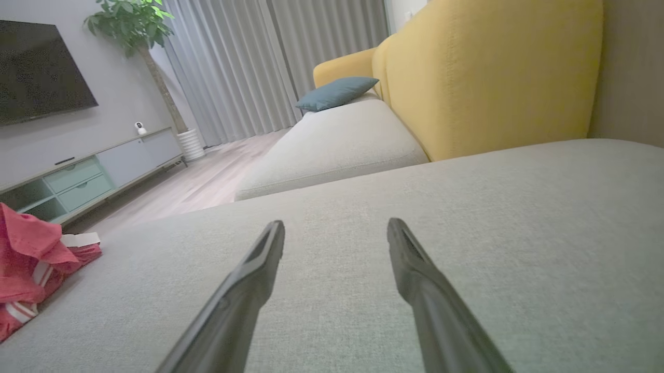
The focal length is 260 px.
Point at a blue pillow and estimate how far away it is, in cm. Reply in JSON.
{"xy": [333, 95], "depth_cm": 164.7}
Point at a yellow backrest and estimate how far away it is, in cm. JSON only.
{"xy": [487, 66], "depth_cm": 47.2}
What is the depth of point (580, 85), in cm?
47.0
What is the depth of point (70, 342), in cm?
26.9
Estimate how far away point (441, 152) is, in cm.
61.1
